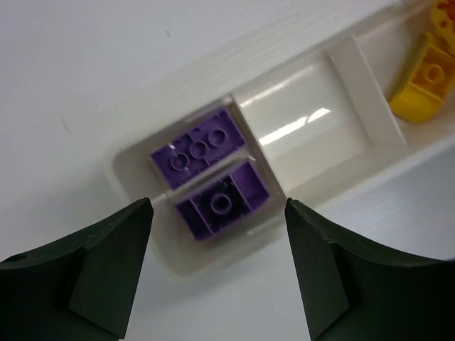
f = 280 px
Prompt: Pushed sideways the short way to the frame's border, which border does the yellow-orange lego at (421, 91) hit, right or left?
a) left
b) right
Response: b) right

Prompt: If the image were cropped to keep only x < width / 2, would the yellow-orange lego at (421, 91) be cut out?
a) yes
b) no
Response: a) yes

